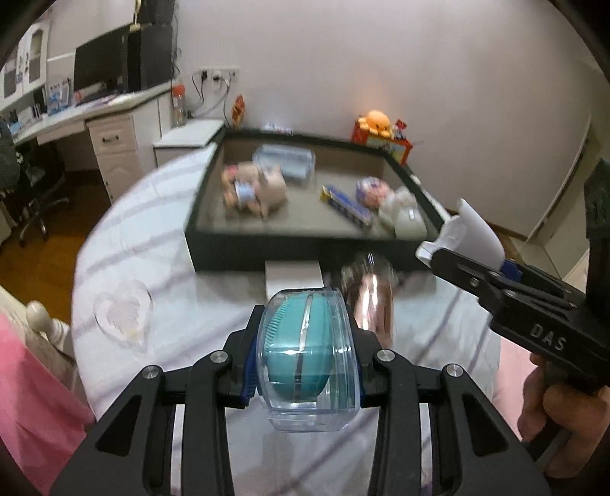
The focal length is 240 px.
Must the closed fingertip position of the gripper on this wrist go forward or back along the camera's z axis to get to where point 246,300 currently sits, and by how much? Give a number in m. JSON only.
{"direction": "forward", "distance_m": 0.068}

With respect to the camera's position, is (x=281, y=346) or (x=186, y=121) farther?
(x=186, y=121)

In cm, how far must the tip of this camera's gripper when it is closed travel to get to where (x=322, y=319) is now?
3.7

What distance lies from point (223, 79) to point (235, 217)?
1277 millimetres

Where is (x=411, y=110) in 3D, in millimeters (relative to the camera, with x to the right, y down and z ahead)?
(717, -902, 1178)

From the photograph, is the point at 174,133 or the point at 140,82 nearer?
the point at 140,82

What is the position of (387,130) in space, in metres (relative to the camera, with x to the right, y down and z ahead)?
(0.492, -0.673, 1.122)

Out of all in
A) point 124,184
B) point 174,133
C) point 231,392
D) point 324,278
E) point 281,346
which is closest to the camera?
point 231,392

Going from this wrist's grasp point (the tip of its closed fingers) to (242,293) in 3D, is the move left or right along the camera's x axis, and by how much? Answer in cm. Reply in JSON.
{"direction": "left", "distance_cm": 5.0}

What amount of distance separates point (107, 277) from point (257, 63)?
1347 mm

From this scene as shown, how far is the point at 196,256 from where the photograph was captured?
0.192 m

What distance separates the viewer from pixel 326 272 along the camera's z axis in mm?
227

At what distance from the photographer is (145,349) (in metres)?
0.147

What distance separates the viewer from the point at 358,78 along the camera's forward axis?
1058 millimetres

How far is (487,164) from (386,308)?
2.068m

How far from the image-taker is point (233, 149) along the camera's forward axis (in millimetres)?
338

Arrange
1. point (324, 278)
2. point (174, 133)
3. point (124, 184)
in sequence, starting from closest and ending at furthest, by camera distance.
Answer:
point (324, 278) < point (124, 184) < point (174, 133)

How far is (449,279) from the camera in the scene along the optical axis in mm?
123

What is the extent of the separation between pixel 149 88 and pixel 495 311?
139.6 cm

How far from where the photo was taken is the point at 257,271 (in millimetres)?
215

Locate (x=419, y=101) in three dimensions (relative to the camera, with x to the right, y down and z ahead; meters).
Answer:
(0.762, -0.950, 1.121)

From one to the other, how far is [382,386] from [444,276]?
0.094 m

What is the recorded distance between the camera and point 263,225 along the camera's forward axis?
0.264 metres

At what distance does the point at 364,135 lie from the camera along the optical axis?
1.136 meters

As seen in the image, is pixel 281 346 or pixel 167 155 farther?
pixel 167 155

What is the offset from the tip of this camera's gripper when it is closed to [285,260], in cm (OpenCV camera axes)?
(-1.2, -2.6, 7.8)

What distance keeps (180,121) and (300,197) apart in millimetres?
1256
